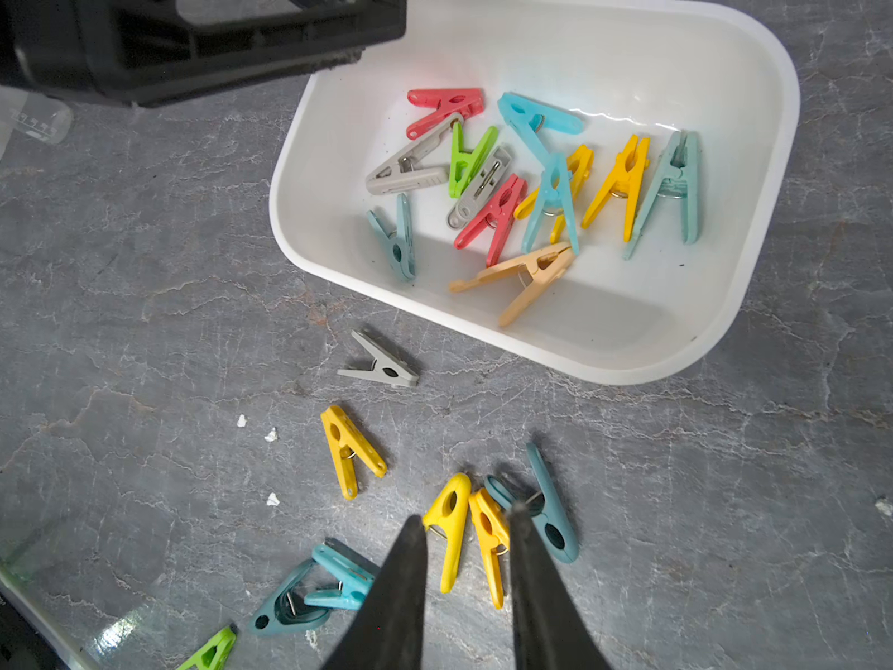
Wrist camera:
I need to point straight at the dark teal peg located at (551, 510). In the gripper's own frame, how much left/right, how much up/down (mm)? Right 47mm; down 81mm.
